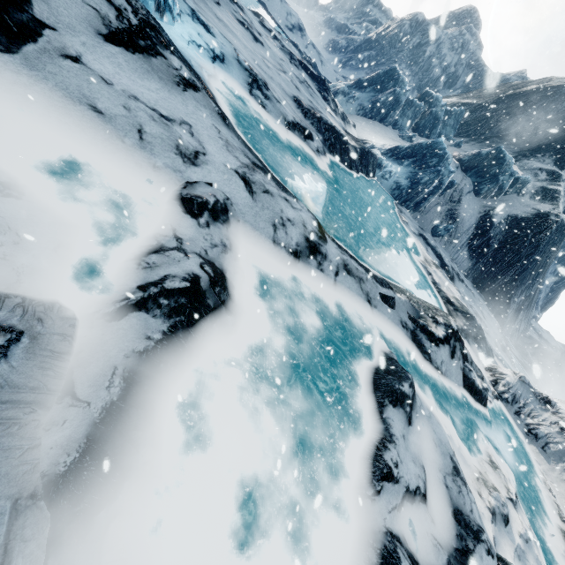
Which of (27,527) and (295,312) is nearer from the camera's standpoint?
(27,527)

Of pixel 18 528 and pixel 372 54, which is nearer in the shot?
pixel 18 528

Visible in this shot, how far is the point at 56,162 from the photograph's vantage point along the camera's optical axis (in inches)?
143

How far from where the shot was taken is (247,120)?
966 cm

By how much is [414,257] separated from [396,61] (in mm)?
73164

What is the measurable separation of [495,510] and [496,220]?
3188 cm

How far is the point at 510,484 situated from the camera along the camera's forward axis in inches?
296

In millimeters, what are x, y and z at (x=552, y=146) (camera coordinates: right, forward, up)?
(36308, 38031, 18362)

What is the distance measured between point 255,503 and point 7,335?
2914 mm

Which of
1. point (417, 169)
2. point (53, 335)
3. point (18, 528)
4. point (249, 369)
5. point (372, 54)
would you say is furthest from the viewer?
point (372, 54)

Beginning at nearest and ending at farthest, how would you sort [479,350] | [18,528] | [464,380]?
[18,528] → [464,380] → [479,350]

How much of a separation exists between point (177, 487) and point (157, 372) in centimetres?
110

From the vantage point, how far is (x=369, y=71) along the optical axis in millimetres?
66125

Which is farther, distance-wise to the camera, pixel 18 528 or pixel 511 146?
pixel 511 146

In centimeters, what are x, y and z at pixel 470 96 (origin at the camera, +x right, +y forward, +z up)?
(2888, 4328, 2847)

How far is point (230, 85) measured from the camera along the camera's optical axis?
10.0 m

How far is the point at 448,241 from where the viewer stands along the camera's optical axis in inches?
1105

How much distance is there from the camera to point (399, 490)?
4.43m

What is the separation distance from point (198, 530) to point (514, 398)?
1536 centimetres

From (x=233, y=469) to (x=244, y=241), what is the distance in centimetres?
364

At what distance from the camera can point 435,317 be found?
9930 mm

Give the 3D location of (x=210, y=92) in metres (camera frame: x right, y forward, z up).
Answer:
(-2.02, 7.94, 5.35)

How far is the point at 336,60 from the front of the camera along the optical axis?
226 feet
